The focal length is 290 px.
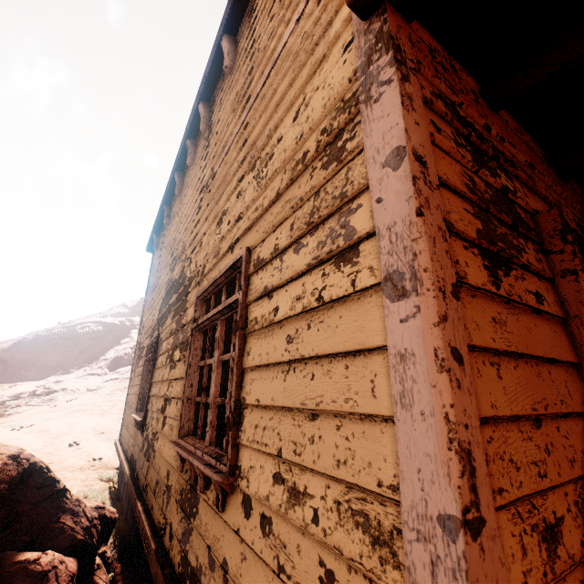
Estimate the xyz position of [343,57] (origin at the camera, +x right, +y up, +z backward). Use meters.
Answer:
(0.26, 1.20, -1.50)

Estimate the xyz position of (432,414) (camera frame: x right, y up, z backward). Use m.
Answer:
(0.36, -0.32, -0.76)

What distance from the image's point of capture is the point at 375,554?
2.75ft

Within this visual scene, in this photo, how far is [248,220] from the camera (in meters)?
2.30

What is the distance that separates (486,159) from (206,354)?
2.58 meters

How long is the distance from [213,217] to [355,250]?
2.59 metres

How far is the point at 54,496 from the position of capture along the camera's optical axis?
3.27 meters

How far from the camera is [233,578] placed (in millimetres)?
1485

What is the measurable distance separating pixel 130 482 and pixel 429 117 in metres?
5.70

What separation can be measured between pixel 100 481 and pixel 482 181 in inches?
425

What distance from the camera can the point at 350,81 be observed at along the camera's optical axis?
4.64 ft

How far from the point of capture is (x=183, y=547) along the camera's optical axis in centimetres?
219

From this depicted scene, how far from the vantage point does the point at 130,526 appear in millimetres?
4988

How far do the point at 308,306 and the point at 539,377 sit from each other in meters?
0.95

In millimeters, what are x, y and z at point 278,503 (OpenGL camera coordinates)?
(-58, -922, -1274)

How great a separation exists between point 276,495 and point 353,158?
5.06ft

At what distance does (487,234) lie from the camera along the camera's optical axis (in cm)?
123

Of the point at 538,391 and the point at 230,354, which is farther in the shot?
the point at 230,354

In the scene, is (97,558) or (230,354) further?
(97,558)

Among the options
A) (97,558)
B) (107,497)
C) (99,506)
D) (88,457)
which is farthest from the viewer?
(88,457)

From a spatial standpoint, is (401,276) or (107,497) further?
(107,497)

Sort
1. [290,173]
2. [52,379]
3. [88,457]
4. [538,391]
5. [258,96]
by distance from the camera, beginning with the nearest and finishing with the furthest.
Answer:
1. [538,391]
2. [290,173]
3. [258,96]
4. [88,457]
5. [52,379]

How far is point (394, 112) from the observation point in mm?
1097
